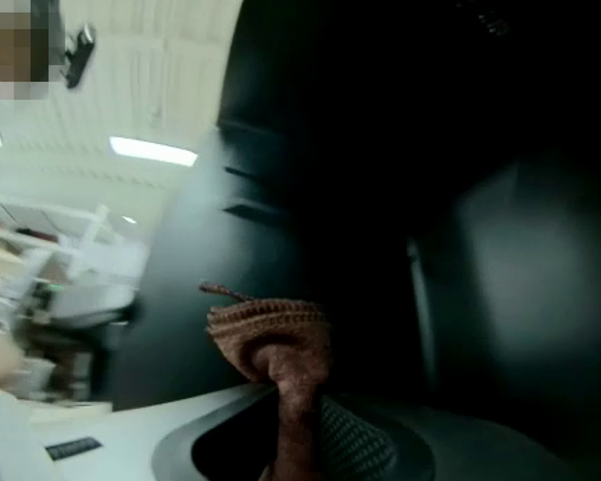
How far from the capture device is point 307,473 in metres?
0.07

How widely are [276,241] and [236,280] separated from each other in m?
0.06

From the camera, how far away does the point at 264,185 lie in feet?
0.76

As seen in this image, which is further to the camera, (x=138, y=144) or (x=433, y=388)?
(x=138, y=144)

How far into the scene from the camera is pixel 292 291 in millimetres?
179

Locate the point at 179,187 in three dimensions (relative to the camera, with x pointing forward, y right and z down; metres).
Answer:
(0.200, -0.123, -0.058)

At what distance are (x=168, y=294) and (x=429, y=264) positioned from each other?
291 millimetres

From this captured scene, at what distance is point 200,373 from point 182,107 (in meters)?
2.43

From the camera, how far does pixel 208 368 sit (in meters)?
0.12

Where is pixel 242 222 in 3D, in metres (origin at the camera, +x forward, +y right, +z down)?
(0.198, -0.056, -0.018)

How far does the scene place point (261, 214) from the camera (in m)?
0.21

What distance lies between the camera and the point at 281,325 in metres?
0.10

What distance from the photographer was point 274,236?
7.96 inches

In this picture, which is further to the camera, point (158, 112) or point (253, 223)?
point (158, 112)

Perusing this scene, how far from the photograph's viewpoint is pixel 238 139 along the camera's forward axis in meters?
0.26

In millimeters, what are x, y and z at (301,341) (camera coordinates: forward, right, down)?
(100, 1, 53)

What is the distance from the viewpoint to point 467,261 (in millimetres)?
201

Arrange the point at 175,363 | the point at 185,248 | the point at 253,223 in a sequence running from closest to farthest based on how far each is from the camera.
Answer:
the point at 175,363 → the point at 185,248 → the point at 253,223

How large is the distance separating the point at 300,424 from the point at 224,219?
0.577 ft

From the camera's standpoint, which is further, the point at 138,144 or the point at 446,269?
the point at 138,144

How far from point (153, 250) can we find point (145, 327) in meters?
0.07

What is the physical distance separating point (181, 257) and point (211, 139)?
0.17 meters

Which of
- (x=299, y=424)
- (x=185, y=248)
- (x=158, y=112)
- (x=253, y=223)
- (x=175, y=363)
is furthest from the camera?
(x=158, y=112)
